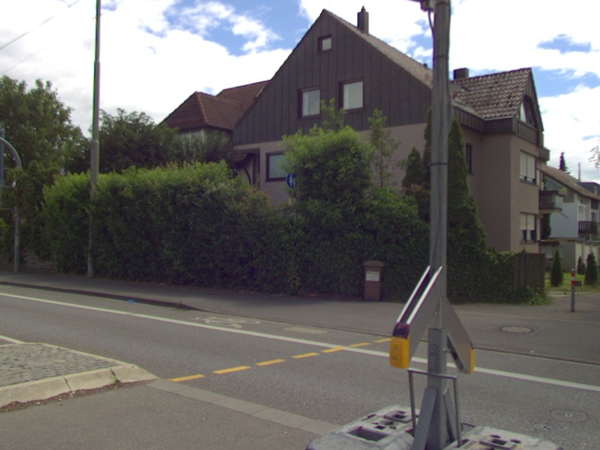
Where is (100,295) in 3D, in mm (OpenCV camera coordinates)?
(-5302, 1817, 15044)

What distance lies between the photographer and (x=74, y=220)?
64.4ft

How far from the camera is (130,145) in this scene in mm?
23763

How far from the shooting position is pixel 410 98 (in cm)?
2377

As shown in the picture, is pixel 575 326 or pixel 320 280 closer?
pixel 575 326

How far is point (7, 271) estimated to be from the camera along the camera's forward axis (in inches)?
892

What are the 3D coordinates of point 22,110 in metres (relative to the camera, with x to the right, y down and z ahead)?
(-15.62, -6.25, 31.41)

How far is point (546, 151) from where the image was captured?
34.2m

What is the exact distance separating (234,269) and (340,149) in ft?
13.4

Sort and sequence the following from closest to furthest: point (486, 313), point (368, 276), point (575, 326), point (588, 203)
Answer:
point (575, 326) → point (486, 313) → point (368, 276) → point (588, 203)

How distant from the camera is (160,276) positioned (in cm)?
1732

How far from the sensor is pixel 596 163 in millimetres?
15563

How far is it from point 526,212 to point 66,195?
67.0ft

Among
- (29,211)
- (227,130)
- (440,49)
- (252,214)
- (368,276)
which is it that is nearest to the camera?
(440,49)

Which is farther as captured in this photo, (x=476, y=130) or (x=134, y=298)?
(x=476, y=130)

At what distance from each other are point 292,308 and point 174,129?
1584cm

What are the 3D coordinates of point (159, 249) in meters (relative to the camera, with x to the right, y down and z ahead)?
(-4.18, 0.70, 16.93)

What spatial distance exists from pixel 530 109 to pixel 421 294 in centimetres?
1777

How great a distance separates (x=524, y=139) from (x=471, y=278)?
15.2 metres

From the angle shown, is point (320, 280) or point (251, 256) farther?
point (251, 256)

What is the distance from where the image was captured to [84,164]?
2395 cm

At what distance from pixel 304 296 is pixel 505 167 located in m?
15.4

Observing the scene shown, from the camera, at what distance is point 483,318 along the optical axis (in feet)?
35.5
